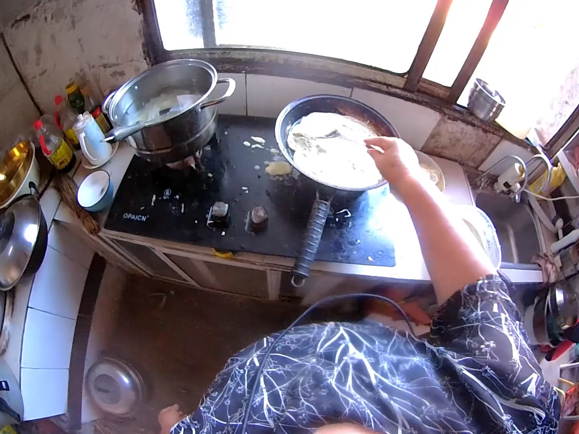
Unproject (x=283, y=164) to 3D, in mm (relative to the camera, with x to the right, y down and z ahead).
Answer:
(-16, -136, 650)

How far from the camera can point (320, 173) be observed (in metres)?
0.546

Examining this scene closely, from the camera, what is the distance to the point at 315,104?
63.2 centimetres

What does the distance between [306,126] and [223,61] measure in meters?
0.359

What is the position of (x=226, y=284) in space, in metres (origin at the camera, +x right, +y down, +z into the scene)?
(-0.282, 0.299, 1.095)

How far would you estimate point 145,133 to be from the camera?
480mm

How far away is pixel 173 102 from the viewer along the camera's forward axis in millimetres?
556

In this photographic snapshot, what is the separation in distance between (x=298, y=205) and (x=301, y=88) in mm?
400

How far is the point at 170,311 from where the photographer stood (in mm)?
1182

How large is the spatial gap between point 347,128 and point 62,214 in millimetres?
1004

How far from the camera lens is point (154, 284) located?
3.716 ft

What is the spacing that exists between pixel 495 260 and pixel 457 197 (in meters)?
0.271

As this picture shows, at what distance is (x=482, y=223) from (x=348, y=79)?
658 millimetres

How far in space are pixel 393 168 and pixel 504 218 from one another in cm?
106.1

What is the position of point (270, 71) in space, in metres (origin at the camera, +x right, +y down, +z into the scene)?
(-0.059, -0.449, 0.700)

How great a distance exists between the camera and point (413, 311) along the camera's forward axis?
0.857 metres

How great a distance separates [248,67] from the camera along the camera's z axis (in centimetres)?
69.1

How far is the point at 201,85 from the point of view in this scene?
0.513m
